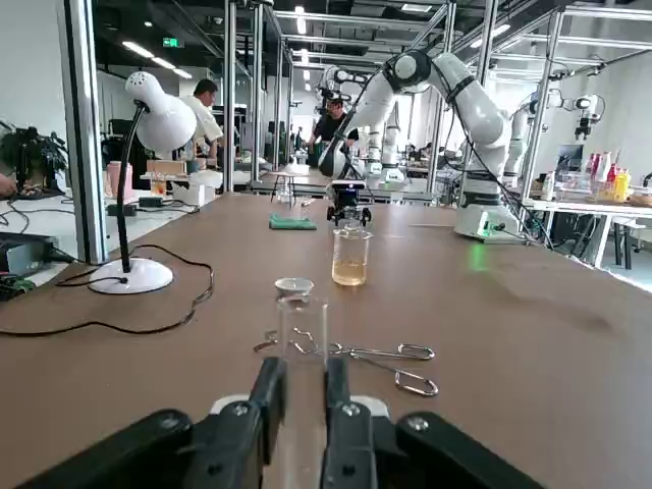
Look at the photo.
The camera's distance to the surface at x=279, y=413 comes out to 14cm.
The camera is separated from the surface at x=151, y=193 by 181cm.
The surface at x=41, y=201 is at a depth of 147cm.
